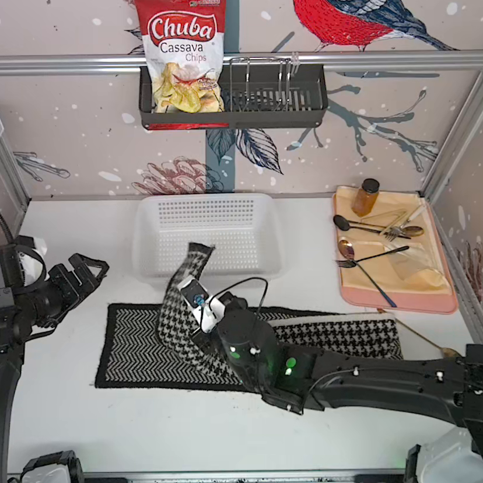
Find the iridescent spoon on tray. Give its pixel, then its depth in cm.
(409, 229), 113.7 cm
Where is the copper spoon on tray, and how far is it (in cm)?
(345, 247), 108.9 cm
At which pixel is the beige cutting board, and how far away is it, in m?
(396, 245), 1.109 m
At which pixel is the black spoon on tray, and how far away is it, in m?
(341, 221), 1.153 m
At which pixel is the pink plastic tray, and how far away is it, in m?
(399, 260), 1.079 m
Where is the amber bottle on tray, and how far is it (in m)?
(364, 200), 1.146 m
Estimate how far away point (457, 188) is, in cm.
119.5
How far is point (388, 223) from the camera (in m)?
1.154
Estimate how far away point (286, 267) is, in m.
0.958
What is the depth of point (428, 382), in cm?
47.7
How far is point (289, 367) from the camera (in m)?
0.593
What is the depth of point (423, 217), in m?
1.171
